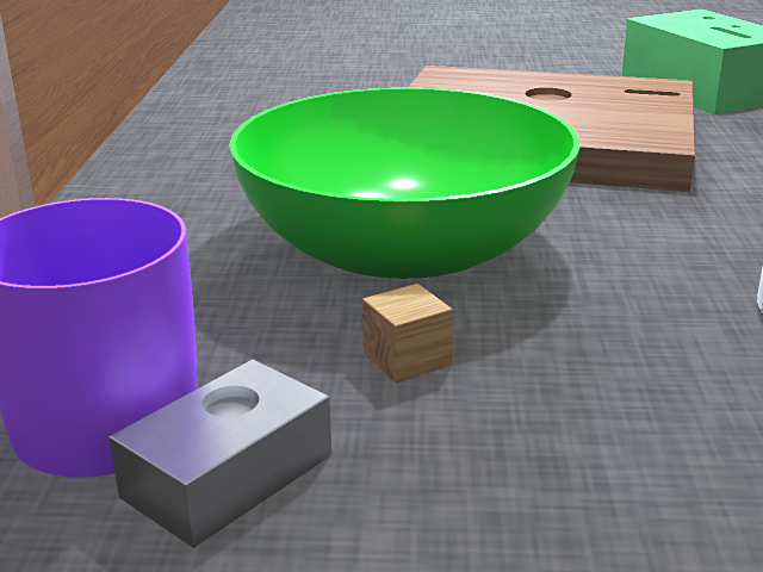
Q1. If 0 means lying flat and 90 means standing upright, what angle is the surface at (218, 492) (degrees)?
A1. around 90 deg

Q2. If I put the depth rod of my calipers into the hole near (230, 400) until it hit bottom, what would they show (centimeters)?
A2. around 0.5cm

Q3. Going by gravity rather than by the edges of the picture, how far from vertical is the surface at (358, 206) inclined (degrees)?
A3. around 8 deg

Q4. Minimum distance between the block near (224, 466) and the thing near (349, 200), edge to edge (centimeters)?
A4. around 8.9cm

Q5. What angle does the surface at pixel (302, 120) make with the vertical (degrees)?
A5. around 11 deg

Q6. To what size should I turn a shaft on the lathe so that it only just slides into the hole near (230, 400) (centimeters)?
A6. around 2.1cm

